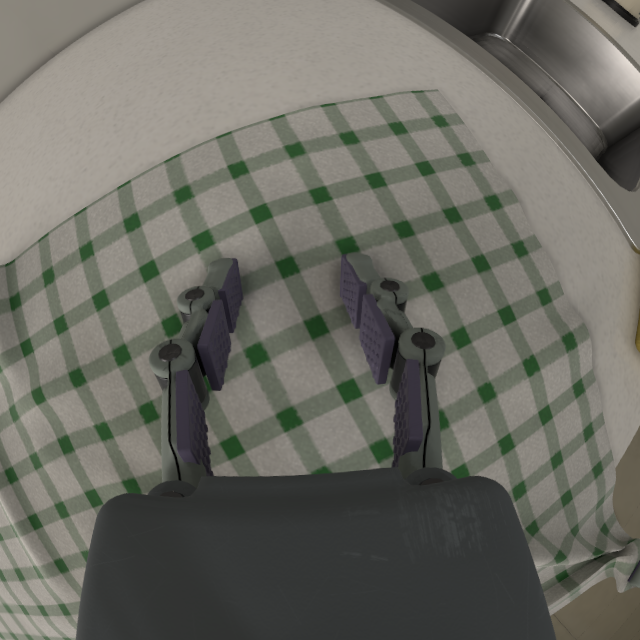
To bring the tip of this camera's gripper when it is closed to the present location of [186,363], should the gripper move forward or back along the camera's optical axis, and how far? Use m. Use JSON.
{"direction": "back", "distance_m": 0.049}

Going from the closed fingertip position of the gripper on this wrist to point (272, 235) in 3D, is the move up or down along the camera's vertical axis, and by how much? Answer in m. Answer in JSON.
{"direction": "up", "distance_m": 0.033}

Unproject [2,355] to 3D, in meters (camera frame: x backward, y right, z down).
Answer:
(-0.134, -0.194, 0.022)

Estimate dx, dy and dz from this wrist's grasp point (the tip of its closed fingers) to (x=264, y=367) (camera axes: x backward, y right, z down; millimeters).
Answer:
(-14, -15, 33)

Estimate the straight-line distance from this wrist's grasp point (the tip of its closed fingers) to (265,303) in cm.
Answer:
2.4

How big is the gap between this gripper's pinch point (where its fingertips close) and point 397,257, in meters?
0.062

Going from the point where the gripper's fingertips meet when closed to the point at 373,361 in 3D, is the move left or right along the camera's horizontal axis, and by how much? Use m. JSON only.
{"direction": "right", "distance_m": 0.030}

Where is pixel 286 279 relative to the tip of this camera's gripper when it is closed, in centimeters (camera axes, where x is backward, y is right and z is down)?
(-2.1, -0.5, -0.9)

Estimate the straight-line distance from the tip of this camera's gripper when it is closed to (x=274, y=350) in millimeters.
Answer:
31

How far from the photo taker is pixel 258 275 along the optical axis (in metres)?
0.160

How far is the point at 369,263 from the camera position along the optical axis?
5.48 inches

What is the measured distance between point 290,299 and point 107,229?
0.117 metres

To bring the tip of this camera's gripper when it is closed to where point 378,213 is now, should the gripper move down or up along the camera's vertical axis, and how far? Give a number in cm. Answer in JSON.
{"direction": "up", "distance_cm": 4.7}

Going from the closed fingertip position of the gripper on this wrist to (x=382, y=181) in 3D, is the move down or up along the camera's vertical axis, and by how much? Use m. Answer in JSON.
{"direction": "up", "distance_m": 0.068}

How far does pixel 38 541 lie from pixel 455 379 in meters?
0.280

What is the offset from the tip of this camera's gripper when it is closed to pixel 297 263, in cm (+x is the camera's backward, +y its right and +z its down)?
(-2.3, 0.0, -1.8)

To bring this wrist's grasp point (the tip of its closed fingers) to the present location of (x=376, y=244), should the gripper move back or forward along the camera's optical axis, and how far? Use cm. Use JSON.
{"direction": "forward", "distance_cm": 2.7}

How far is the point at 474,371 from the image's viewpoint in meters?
0.159

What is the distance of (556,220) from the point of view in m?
0.179

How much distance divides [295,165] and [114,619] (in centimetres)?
19.4
